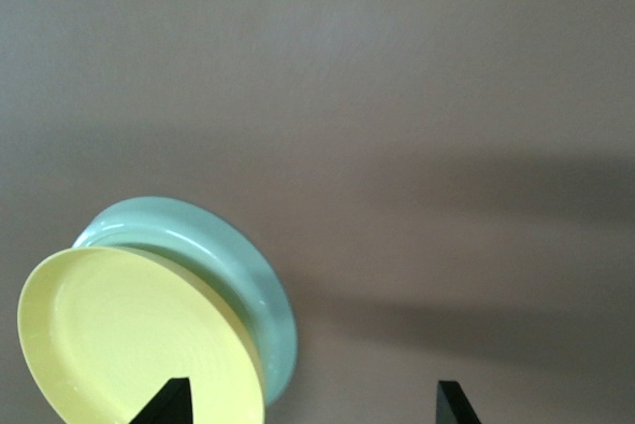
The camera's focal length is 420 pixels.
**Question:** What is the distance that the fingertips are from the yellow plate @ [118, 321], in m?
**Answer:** 0.190

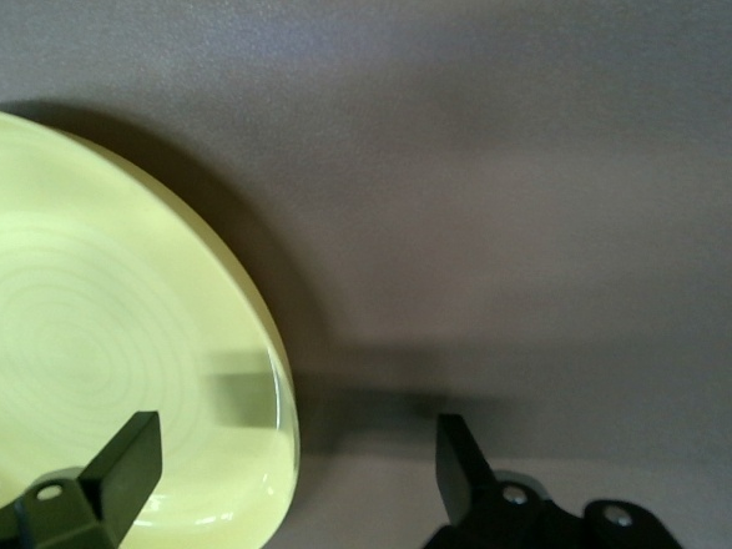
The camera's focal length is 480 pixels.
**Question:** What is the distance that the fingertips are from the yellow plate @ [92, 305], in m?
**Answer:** 0.080

